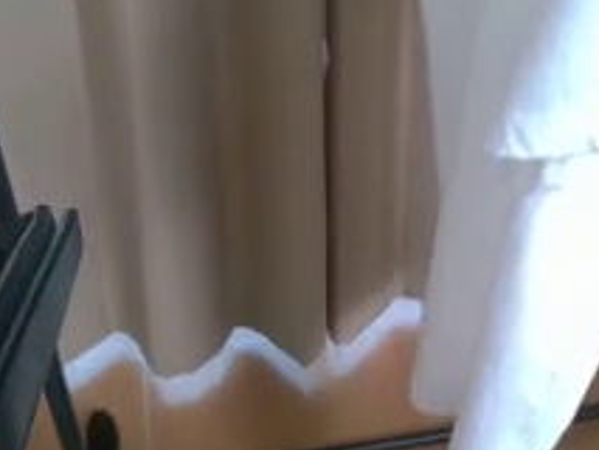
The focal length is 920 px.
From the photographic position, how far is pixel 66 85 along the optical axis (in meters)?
1.057

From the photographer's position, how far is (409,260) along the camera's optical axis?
131.0cm

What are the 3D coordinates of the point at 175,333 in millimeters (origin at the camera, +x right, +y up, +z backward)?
(-168, -150, -1265)

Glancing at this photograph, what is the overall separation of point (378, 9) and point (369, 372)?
1.821 feet

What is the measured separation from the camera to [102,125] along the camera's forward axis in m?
1.090

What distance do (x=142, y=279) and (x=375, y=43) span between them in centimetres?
44.1

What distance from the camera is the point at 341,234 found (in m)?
1.184

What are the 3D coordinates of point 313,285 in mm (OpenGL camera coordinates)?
(20, -82, -1229)

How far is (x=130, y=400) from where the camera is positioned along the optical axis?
130.8 centimetres

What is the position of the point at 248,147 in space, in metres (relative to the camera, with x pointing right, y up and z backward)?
(-0.059, 0.092, -1.118)

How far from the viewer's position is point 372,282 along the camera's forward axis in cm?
127.6

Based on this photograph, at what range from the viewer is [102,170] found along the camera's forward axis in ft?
3.727

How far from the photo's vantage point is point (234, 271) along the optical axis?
126.2 cm

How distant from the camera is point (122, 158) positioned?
43.54 inches

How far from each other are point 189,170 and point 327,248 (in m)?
0.212
